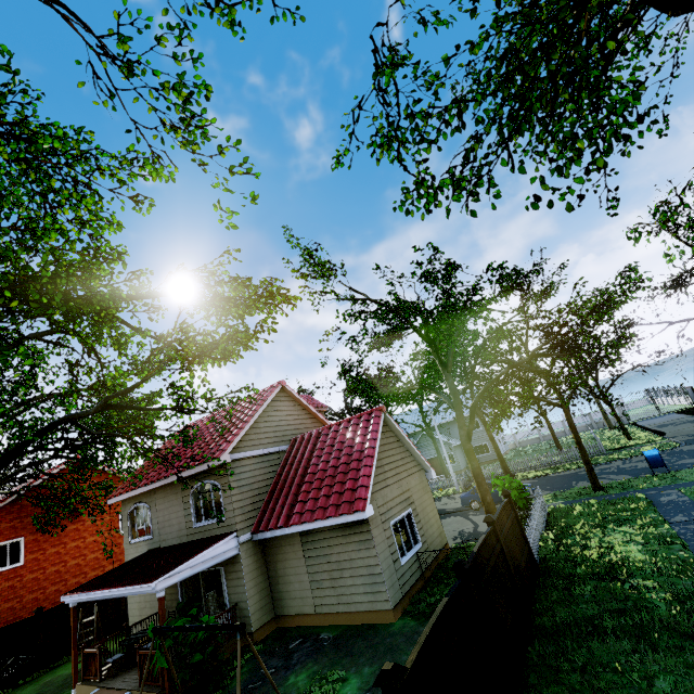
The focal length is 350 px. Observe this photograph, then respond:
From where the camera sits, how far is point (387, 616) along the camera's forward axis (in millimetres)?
10672

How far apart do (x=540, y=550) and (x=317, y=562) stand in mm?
7832

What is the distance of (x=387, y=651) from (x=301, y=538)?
15.0 feet

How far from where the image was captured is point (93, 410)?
778 cm

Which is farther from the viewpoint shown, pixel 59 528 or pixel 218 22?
pixel 59 528

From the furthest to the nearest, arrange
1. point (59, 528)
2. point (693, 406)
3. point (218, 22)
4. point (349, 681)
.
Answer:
point (693, 406) → point (59, 528) → point (218, 22) → point (349, 681)

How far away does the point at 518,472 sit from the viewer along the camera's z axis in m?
31.4

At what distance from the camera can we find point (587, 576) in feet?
32.3

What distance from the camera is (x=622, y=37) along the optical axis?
4.07 metres

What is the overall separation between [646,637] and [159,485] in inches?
637

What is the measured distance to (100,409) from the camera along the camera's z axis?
7.76m

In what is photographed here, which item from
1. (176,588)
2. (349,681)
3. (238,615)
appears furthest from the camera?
(176,588)

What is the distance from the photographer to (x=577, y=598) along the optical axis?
9.05 m

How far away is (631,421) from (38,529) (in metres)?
59.5

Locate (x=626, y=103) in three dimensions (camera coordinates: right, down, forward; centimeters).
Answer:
(311, -271, 387)

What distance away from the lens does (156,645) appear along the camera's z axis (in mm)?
9336

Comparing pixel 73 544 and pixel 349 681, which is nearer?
pixel 349 681

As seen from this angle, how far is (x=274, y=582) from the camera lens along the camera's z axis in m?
13.0

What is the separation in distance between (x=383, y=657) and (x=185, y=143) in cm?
1507

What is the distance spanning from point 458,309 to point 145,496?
53.9 ft

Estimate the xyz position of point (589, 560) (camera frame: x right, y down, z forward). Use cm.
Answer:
(759, 667, 1087)

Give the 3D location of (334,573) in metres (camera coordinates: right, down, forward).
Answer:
(-0.42, 7.68, 11.79)

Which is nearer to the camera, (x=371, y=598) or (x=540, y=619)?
(x=540, y=619)
